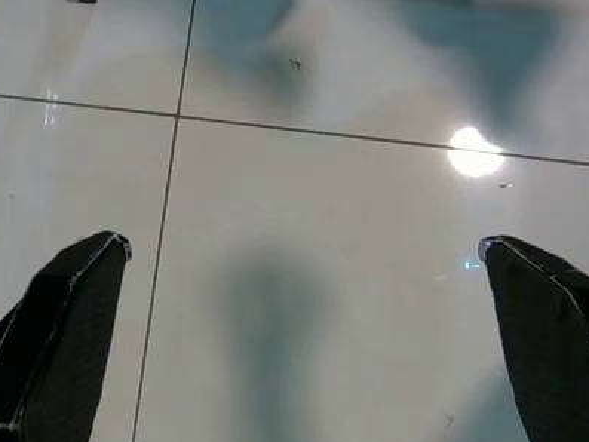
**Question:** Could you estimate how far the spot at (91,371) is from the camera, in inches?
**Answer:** 3.6 in

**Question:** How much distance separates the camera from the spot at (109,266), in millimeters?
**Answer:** 105 mm

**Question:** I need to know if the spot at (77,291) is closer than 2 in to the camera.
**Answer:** no

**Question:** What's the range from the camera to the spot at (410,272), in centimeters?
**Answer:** 64.2 cm

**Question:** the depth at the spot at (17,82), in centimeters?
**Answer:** 73.7 cm

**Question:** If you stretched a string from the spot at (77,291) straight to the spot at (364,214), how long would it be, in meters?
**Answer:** 0.574 m

